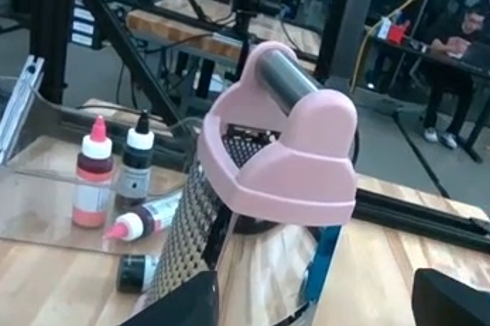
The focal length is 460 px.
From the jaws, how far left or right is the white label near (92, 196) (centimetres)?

I need to move sideways to line up with the white label near (92, 196), and the move is 18.8 cm left.

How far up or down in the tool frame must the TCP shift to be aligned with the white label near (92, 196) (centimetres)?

The up/down offset of the white label near (92, 196) from the tool axis, in the gripper frame, is 7.6 cm down.

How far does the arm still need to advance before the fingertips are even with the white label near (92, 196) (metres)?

The remaining forward travel before the fingers are even with the white label near (92, 196) is 0.308 m.

